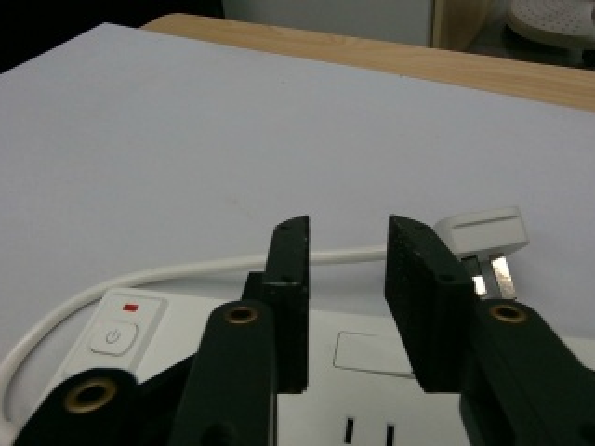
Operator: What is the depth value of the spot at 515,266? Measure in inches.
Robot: 7.2
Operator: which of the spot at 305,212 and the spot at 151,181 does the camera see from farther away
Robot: spot at 151,181
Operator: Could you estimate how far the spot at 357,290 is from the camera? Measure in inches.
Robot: 7.4
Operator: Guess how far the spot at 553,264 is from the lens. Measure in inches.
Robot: 7.1
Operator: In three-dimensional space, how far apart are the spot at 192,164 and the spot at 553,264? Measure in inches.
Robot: 8.7
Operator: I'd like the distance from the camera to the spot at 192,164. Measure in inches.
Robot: 11.0
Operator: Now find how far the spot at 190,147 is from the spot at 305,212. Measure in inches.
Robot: 4.5
